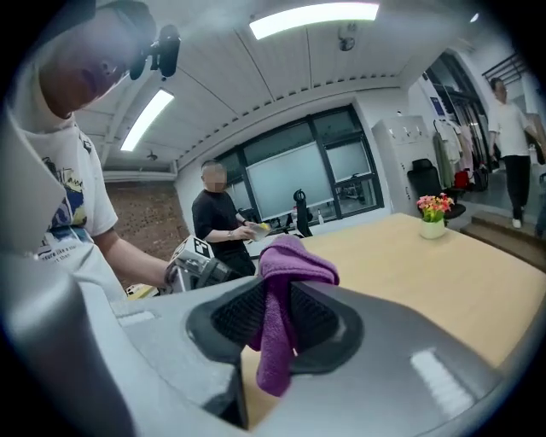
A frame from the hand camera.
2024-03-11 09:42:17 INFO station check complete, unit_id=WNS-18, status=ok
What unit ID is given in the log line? The unit ID in the log line is WNS-18.
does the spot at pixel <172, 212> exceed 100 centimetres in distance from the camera Yes.
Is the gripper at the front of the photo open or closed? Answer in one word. Closed
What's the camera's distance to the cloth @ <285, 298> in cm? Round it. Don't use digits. Ten centimetres.
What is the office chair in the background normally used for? It is used for sitting on, usually at a desk or table.
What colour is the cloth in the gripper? Purple
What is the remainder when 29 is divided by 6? It is 5
